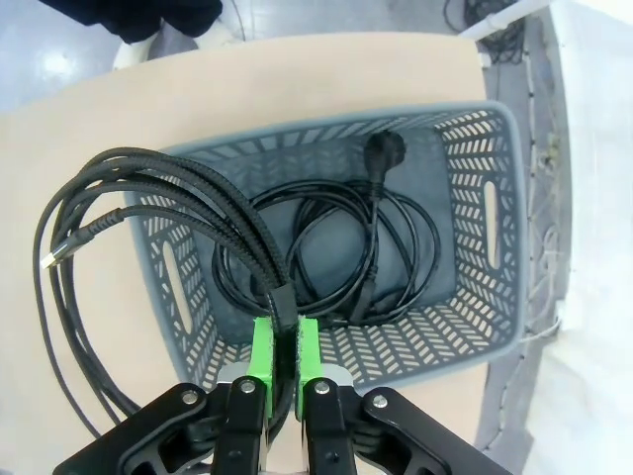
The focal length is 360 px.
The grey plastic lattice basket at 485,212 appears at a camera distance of 31.9 centimetres.
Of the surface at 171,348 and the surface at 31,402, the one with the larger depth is the surface at 31,402.
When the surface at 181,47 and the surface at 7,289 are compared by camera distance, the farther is the surface at 181,47.
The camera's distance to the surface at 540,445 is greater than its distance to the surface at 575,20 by 36.3 centimetres.
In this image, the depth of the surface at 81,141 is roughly 32.6 centimetres.
